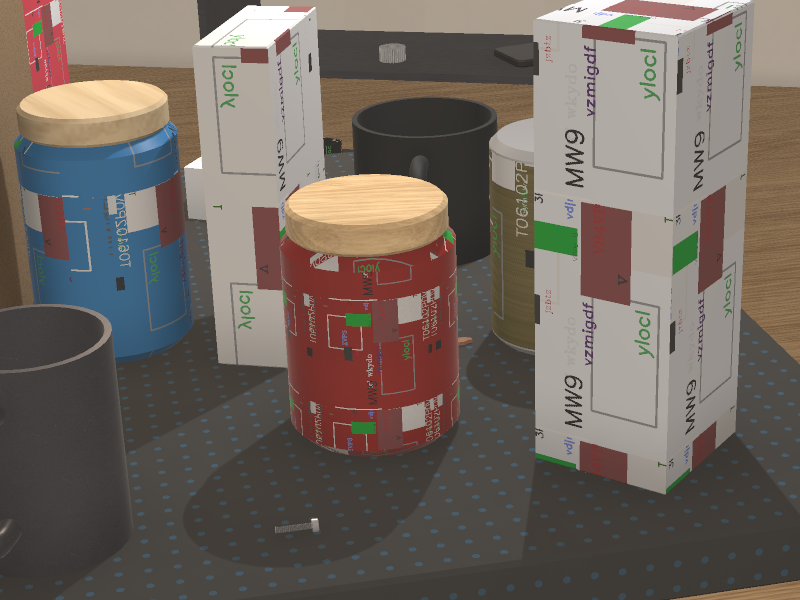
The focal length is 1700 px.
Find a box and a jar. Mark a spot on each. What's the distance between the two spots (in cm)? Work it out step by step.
Box: pixel (256, 165), depth: about 83.5 cm
Jar: pixel (107, 209), depth: about 85.1 cm
Gap in the image plane: about 7.9 cm
Depth gap = 85.1 - 83.5 = 1.6 cm
Distance = sqrt(gap in the image plane^2 + depth gap^2) = sqrt(7.9^2 + 1.6^2) = 8.1 cm
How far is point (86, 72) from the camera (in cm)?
438.4
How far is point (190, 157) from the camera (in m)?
3.68
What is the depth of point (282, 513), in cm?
73.6
